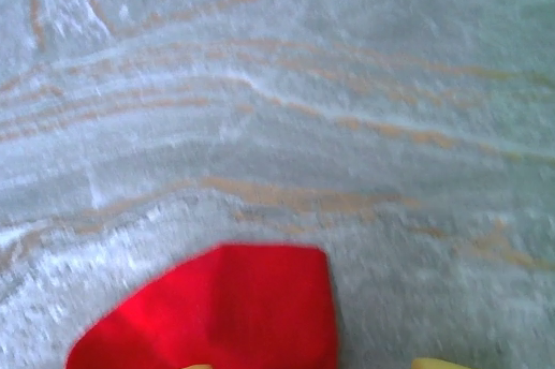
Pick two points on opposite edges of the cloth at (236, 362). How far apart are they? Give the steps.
Physical span ≈ 7.2 cm
Edges: (67, 362), (336, 362)
Apparent span = 336 − 67 = 269 px
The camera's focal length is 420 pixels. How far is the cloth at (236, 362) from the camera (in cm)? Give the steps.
Distance from the camera = focal length × physical span ÷ apparent span = 420 × 7.2 ÷ 269 = 11.2 cm
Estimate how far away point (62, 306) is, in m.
0.121
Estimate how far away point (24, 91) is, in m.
0.130
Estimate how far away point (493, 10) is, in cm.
10.3
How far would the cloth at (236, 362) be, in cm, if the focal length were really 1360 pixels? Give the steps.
Distance from the camera = focal length × physical span ÷ apparent span = 1360 × 7.2 ÷ 269 = 36.4 cm
